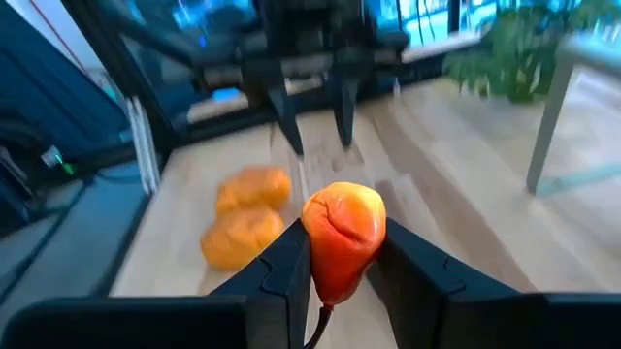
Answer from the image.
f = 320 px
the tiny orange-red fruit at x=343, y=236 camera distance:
9.0 centimetres.
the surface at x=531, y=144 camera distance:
37.2 centimetres.
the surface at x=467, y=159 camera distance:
37.9 centimetres.
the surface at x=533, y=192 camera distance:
31.7 centimetres.
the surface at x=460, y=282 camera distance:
6.2 centimetres.
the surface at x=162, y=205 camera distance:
45.4 centimetres.
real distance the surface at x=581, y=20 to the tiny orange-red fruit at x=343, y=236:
42.9 centimetres.
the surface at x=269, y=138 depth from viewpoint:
53.2 centimetres.
